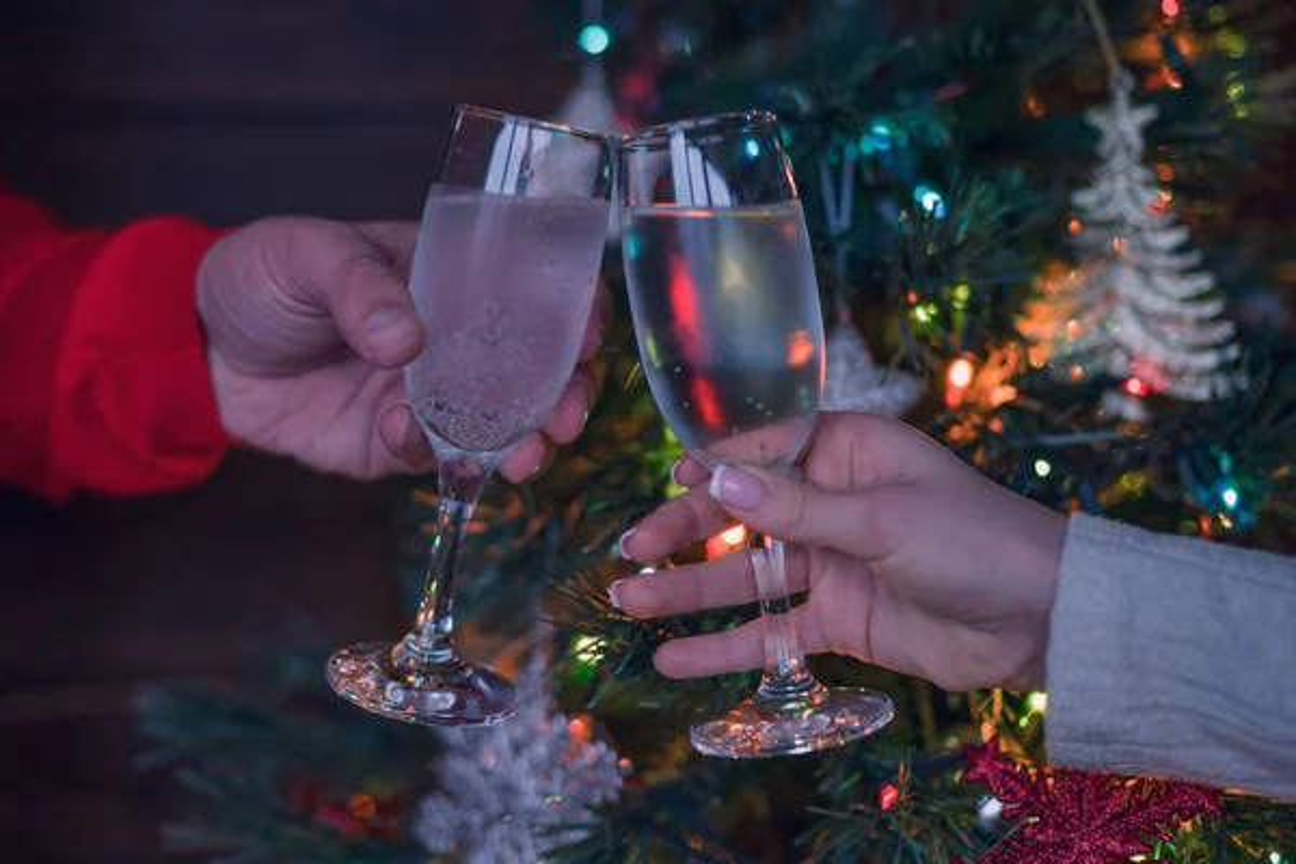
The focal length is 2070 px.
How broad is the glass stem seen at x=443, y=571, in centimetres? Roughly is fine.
about 1 cm
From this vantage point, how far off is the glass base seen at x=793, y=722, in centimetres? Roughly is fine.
about 60 cm
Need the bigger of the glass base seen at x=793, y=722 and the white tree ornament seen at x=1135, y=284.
the white tree ornament
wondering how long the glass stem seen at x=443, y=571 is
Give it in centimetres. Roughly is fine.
about 7 cm
